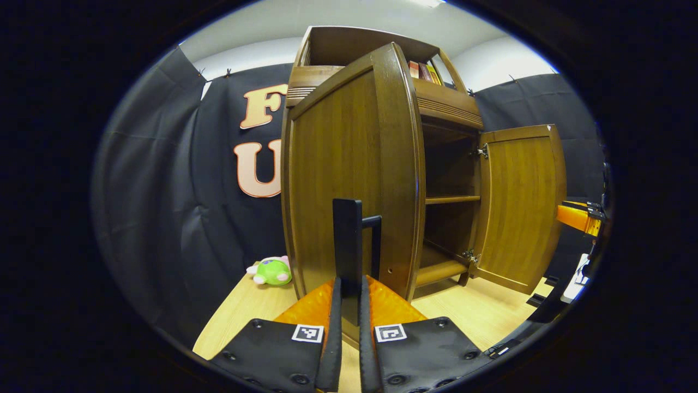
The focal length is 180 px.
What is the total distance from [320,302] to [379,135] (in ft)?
0.53

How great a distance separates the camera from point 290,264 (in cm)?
36.5

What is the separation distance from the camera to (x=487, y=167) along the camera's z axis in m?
0.38

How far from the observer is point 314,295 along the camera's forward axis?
0.342 ft

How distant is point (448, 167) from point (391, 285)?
58.8 centimetres

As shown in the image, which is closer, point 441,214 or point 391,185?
point 391,185

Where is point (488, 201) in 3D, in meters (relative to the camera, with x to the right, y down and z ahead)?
(0.408, 0.009, 0.389)

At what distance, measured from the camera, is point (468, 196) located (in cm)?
41.1

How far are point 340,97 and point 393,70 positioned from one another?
9.8 centimetres

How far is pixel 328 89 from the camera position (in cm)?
21.1

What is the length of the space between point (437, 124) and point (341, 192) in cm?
35.3

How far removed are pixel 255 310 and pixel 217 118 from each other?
1.06 meters

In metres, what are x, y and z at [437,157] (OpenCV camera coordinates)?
(0.365, -0.192, 0.629)

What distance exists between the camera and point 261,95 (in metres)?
0.72

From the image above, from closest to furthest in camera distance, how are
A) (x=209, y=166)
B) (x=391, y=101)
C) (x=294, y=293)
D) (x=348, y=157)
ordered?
1. (x=391, y=101)
2. (x=348, y=157)
3. (x=294, y=293)
4. (x=209, y=166)

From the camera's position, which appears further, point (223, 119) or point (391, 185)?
point (223, 119)

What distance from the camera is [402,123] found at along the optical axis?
0.414 feet

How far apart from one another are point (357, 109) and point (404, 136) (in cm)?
8.3

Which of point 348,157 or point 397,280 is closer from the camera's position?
point 397,280

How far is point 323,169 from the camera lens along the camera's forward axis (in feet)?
0.79

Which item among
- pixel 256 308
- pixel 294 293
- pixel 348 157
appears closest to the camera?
pixel 348 157

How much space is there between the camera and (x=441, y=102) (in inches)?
13.87

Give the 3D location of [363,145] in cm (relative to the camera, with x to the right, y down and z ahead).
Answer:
(1.6, -6.3, 17.2)
